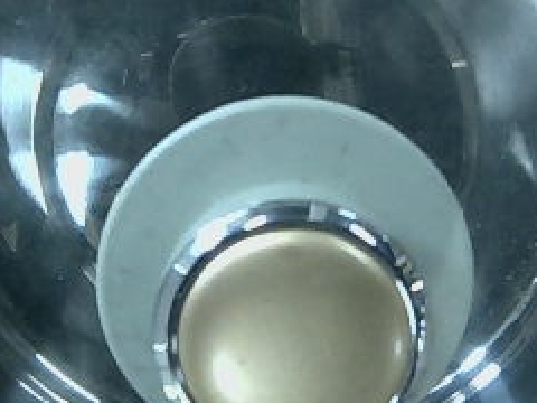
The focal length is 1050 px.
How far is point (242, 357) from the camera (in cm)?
16.1
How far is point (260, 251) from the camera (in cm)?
15.9
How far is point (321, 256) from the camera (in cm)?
15.9
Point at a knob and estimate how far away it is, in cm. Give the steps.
Position in the image: (298, 334)
Edges: (174, 309), (413, 369)
Span in the image = √((413 - 174)² + (369 - 309)²) = 246 px
True span ≈ 3.8 cm
Depth = focal length · true span / span in the image = 1050 · 3.8 / 246 = 16.2 cm
